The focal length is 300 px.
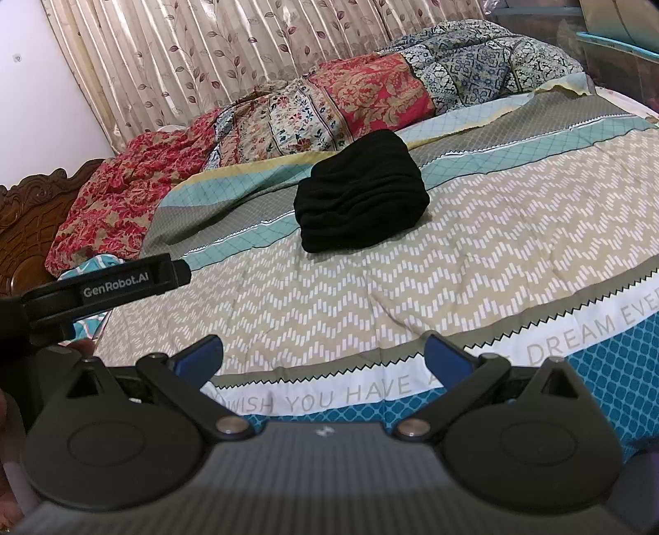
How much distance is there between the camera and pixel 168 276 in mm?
132

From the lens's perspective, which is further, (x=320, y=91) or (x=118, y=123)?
(x=118, y=123)

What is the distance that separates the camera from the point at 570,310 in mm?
206

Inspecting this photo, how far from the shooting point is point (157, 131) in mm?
1112

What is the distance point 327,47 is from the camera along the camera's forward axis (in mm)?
1104

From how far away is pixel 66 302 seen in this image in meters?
0.095

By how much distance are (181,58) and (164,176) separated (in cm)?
66.2

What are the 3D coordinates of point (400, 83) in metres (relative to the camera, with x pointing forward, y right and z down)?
(0.634, 0.190, -0.440)

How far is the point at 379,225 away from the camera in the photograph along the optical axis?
40.5cm

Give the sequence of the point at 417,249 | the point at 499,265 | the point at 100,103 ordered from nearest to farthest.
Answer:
1. the point at 499,265
2. the point at 417,249
3. the point at 100,103

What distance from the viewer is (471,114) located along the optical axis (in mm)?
574

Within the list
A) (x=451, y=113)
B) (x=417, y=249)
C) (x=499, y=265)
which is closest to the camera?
(x=499, y=265)

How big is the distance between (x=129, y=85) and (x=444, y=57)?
1.425m

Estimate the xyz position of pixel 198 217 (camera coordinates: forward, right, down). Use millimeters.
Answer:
(765, -329, -125)

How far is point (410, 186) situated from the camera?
38.1cm

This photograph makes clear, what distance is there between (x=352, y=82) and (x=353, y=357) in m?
0.649

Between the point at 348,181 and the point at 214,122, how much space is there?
76.1 cm

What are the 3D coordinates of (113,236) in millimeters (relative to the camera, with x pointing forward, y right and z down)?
(833, -678, -94)

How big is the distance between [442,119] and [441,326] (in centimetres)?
53.0

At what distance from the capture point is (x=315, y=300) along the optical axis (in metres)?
0.392

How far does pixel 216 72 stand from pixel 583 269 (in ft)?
4.763

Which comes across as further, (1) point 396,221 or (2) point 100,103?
(2) point 100,103

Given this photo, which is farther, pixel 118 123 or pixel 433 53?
pixel 118 123
